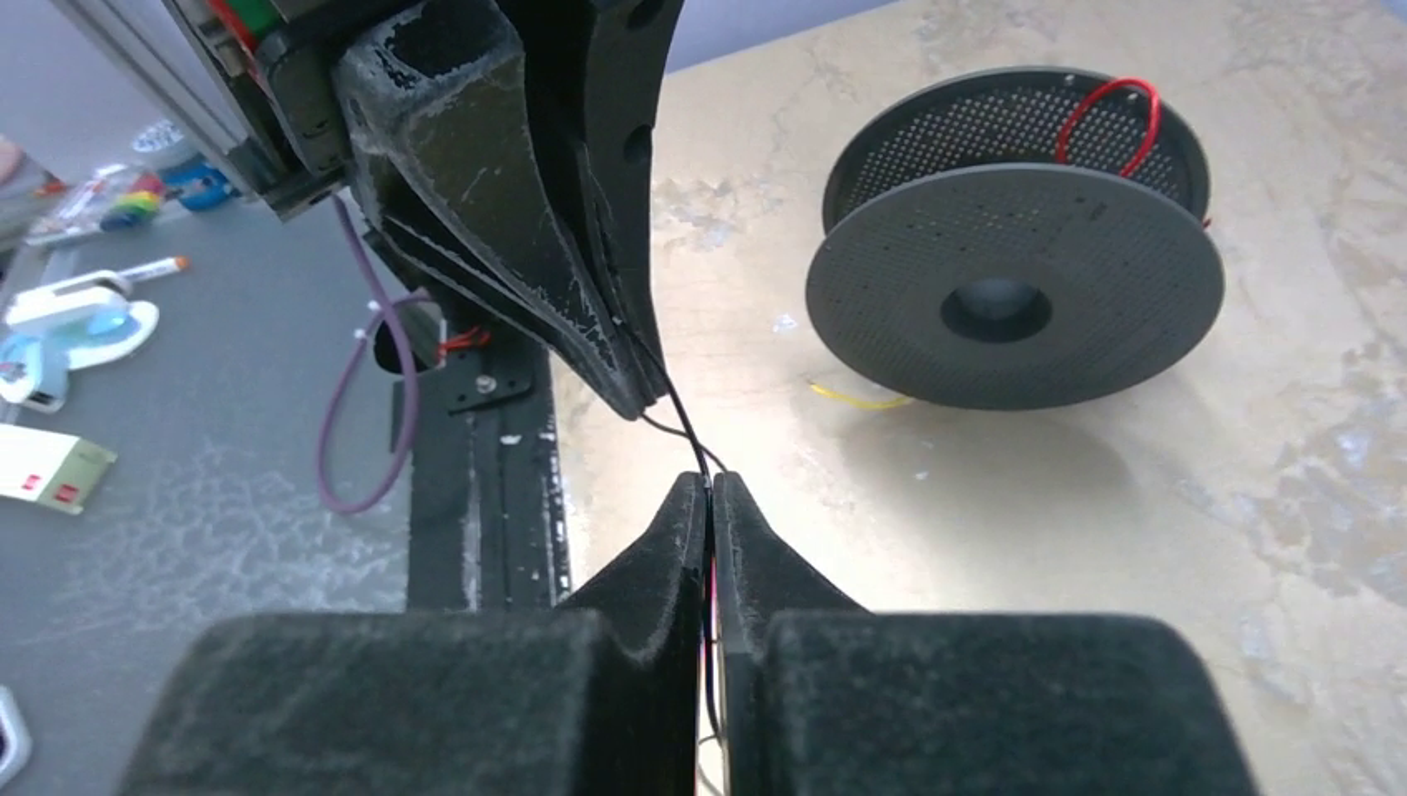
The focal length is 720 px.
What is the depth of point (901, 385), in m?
0.45
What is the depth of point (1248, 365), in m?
0.43
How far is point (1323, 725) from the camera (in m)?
0.34
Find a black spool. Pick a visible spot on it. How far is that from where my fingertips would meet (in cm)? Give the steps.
Where the fingertips would meet: at (709, 483), depth ≈ 15.0 cm
Black spool: at (1012, 291), depth ≈ 37.4 cm
Ahead = object depth − fingertip depth = 37.4 − 15.0 = 22.4 cm
Right of the fingertips ≈ 15.6 cm
Down from the fingertips ≈ -7.7 cm
Total distance = √(ahead² + right² + down²) = √(22.4² + 15.6² + (-7.7)²) = 28.4 cm
